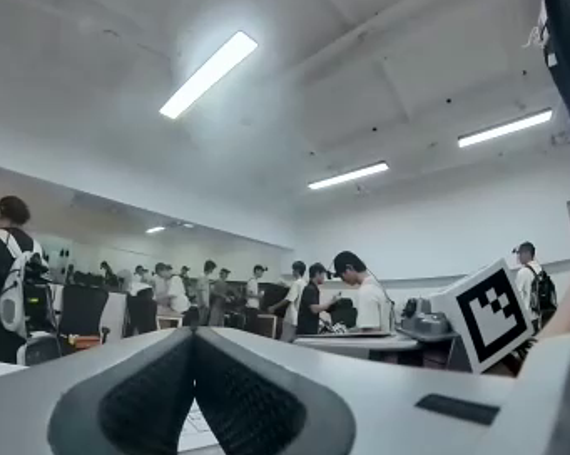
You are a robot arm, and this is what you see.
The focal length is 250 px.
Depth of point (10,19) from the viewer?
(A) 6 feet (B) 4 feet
(B) 4 feet
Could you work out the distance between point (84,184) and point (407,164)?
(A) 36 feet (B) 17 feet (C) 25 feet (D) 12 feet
(B) 17 feet
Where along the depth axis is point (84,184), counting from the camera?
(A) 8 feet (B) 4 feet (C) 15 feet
(A) 8 feet
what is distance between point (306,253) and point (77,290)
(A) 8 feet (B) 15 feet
(B) 15 feet
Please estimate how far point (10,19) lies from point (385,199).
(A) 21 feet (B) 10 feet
(A) 21 feet
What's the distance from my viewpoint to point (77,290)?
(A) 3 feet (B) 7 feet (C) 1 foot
(B) 7 feet
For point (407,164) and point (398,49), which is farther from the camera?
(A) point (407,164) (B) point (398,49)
(A) point (407,164)
